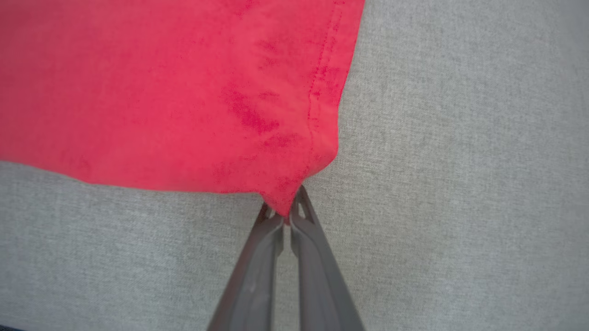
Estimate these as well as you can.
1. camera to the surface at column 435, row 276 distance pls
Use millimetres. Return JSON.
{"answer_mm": 121}
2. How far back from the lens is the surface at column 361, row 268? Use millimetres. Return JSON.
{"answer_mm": 117}
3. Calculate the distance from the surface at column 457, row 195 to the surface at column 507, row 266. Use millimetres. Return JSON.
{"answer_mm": 53}
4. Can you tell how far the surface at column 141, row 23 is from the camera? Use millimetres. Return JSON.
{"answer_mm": 112}
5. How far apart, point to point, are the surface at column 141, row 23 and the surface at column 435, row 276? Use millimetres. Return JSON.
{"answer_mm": 206}
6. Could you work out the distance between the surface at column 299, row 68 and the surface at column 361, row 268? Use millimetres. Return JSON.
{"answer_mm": 110}
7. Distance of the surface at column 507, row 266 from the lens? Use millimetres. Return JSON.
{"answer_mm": 125}
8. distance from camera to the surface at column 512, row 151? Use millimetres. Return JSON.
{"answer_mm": 130}
